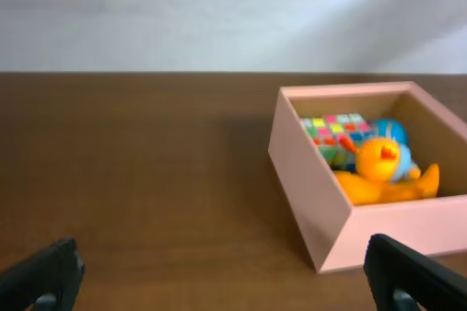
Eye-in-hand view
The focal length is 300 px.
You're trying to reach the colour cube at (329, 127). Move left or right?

right

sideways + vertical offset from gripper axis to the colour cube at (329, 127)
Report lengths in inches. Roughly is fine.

right: 5 inches, down: 3 inches

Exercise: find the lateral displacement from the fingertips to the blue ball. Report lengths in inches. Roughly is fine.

right: 8 inches

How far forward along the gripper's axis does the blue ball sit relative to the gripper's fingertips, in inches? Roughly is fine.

~11 inches

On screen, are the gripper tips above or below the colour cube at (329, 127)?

below

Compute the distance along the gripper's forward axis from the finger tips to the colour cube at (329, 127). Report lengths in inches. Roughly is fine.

~11 inches

